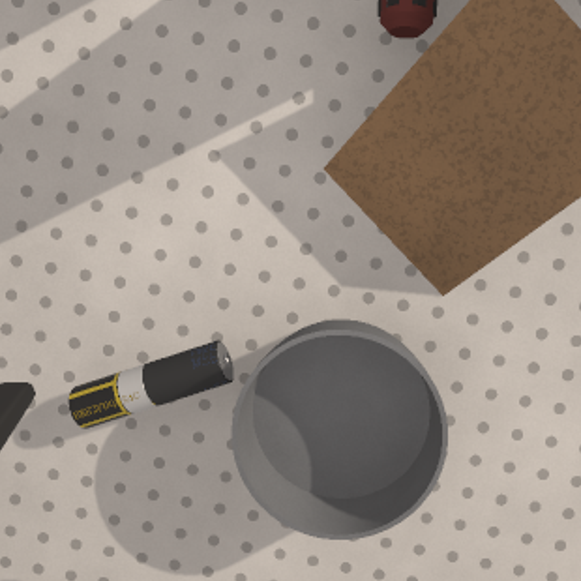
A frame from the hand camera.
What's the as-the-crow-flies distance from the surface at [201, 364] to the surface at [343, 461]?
56 millimeters

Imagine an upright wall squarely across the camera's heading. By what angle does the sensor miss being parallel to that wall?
81°

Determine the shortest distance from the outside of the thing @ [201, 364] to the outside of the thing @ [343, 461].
6 millimeters

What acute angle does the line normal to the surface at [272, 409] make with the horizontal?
90°

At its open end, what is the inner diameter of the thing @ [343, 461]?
59 millimeters

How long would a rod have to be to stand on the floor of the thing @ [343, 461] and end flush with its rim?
21 millimeters

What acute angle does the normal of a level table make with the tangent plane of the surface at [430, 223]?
56°

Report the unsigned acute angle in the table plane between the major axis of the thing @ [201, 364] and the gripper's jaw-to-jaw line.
19°

